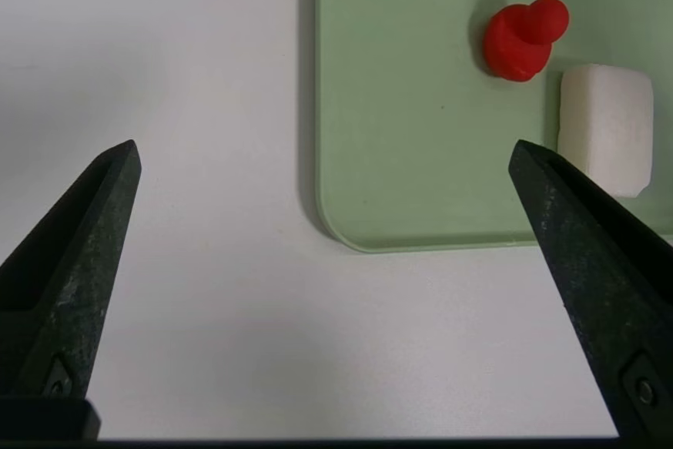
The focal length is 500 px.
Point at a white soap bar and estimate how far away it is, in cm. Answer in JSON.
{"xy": [608, 97], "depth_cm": 31.6}
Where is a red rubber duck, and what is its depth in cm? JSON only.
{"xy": [529, 26], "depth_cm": 29.4}
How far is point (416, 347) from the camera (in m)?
0.303
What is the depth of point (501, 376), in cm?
32.2
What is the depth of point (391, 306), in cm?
29.9
